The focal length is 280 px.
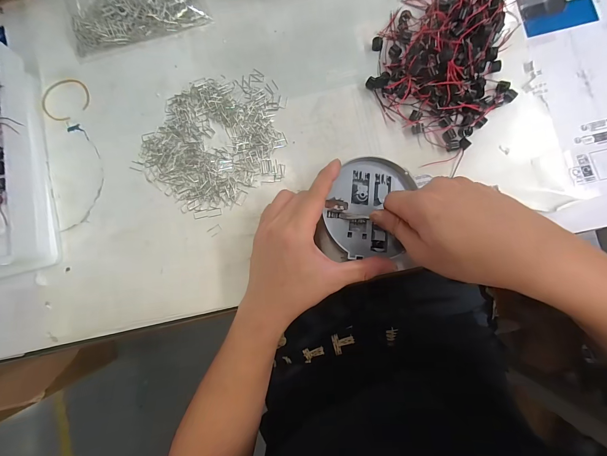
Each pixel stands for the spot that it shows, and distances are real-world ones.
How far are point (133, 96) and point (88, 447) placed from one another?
4.437 ft

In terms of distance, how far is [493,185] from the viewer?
30.5 centimetres

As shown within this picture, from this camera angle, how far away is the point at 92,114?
0.337 metres

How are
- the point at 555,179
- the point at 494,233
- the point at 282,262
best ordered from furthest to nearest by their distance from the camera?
the point at 555,179, the point at 282,262, the point at 494,233

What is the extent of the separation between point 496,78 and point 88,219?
0.489 meters

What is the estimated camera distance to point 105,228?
32.6 centimetres

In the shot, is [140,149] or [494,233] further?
[140,149]

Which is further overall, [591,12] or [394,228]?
[591,12]

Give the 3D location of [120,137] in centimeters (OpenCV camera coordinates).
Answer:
(-21.4, -10.5, 33.2)

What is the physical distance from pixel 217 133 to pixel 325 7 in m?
0.194

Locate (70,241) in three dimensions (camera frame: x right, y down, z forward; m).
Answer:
(-0.264, 0.015, 0.323)

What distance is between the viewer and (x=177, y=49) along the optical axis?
0.340 meters

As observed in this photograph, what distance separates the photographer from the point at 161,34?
340mm

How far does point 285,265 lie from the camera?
0.245 m

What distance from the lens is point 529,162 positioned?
304 millimetres

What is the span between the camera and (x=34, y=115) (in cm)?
32.8

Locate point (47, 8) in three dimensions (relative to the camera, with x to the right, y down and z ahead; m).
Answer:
(-0.321, -0.276, 0.356)

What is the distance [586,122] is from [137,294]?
20.63 inches

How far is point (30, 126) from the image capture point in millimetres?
321

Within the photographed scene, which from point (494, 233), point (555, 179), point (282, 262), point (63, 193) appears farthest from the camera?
point (63, 193)

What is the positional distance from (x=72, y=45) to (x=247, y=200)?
0.977 ft

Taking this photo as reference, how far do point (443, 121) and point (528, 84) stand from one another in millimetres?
100

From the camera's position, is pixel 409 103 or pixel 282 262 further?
pixel 409 103
